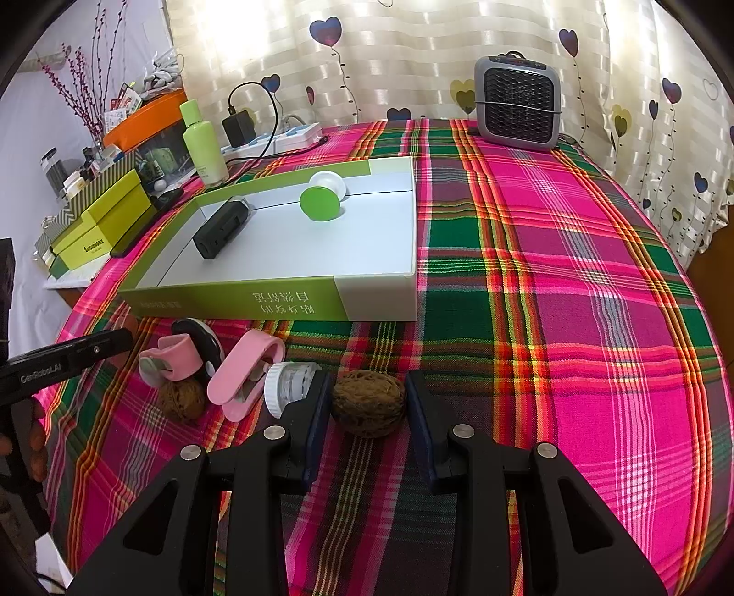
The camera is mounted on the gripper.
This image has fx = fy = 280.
<question>Which object, point (300, 503) or point (419, 291), has more distance to the camera? Reply in plain English.</question>
<answer>Between point (300, 503) and point (419, 291), the more distant from the lens is point (419, 291).</answer>
<question>Which object, point (571, 217) or point (529, 305), has more distance to the camera? Reply in plain English.</question>
<answer>Between point (571, 217) and point (529, 305), the more distant from the lens is point (571, 217).</answer>
<question>Which object, point (135, 351) or point (201, 347), has more distance to the camera? Reply in plain English.</question>
<answer>Between point (135, 351) and point (201, 347), the more distant from the lens is point (135, 351).</answer>
<question>What's the range from the camera to point (159, 382)? Report lengths in m. Round it. Reply in plain English.</question>
<answer>In camera coordinates, point (159, 382) has a depth of 0.13 m.</answer>
